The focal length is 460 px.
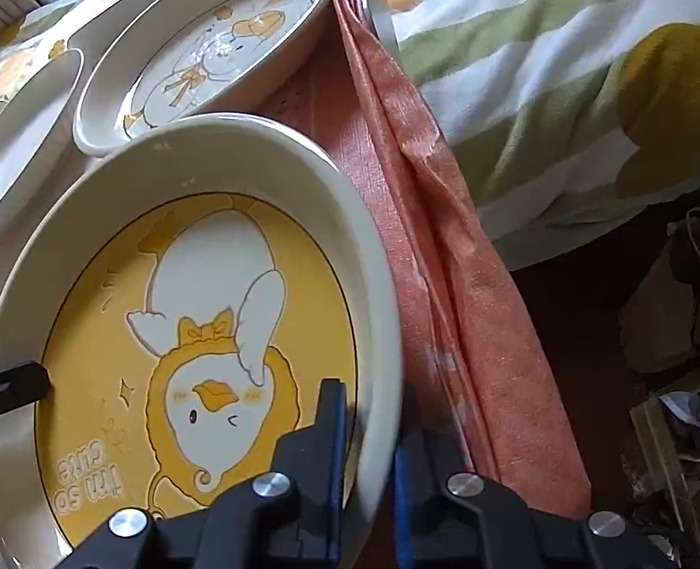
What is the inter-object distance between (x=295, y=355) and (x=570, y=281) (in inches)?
29.07

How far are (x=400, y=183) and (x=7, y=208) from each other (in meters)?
0.264

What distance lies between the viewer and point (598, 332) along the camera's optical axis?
70.6cm

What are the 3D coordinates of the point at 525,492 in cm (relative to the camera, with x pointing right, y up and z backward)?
(3.9, -4.7, -9.2)

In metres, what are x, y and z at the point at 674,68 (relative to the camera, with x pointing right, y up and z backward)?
(0.308, 0.205, -0.322)

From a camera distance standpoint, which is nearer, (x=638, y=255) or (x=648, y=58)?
(x=648, y=58)

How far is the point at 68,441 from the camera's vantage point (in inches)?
6.46

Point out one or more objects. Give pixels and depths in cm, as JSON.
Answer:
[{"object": "striped yellow-green blanket", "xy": [555, 28], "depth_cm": 37.8}, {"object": "orange cloth", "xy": [421, 232], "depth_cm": 12.0}]

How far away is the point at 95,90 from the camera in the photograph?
0.796 feet

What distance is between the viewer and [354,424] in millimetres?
117

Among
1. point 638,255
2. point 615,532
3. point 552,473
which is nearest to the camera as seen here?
point 615,532

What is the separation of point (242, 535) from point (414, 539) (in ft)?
0.095

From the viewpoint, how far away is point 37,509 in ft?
0.496

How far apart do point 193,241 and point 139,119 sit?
0.121 m

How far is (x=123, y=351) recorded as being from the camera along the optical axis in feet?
0.558

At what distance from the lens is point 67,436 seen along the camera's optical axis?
0.543 ft

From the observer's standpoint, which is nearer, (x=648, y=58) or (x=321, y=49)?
(x=321, y=49)

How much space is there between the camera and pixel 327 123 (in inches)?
7.33
